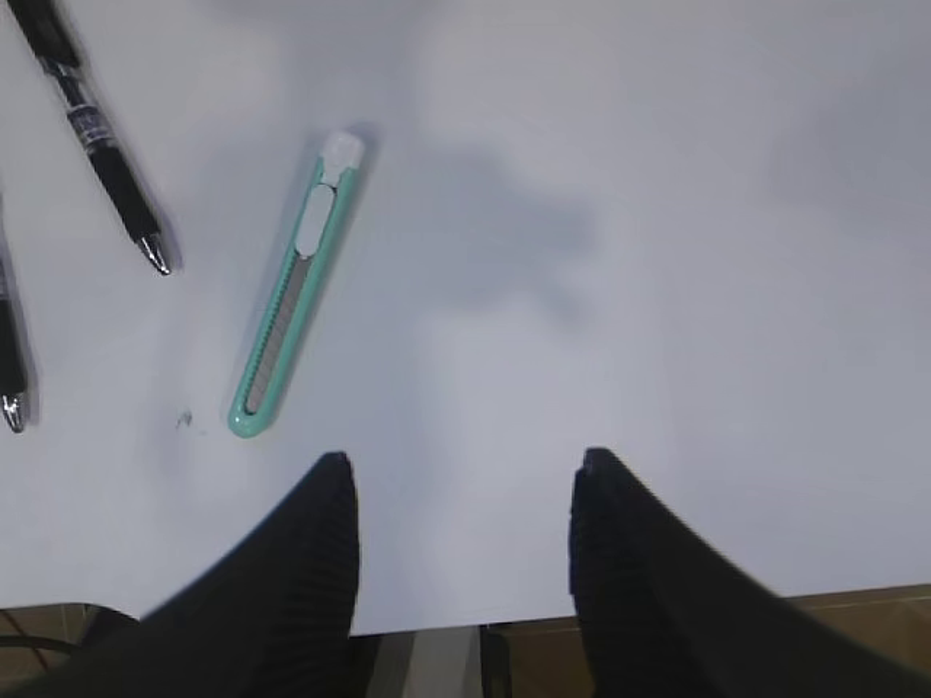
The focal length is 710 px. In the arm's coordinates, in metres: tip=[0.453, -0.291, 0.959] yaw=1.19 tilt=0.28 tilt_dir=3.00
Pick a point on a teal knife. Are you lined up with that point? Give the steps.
Teal knife: pixel (294, 284)
Going straight down, the gripper lands at: (481, 321)
Gap right in the image ≈ -0.073 m
Gap up in the image ≈ 0.015 m
Image right, in the arm's axes = (cos(yaw), sin(yaw)) = (cos(1.19), sin(1.19)) = (0.372, 0.928)
Image up, in the arm's axes = (-sin(yaw), cos(yaw)) = (-0.928, 0.372)
Move = gap right * image right + gap up * image up = -0.073 * (0.372, 0.928) + 0.015 * (-0.928, 0.372) = (-0.041, -0.062) m
New position = tip + move = (0.453, -0.291) + (-0.041, -0.062) = (0.412, -0.353) m
Length of the move = sqrt((-0.041)^2 + (-0.062)^2) = 0.074 m
Lined up (within 0.02 m)? 0.074 >= 0.02, so no
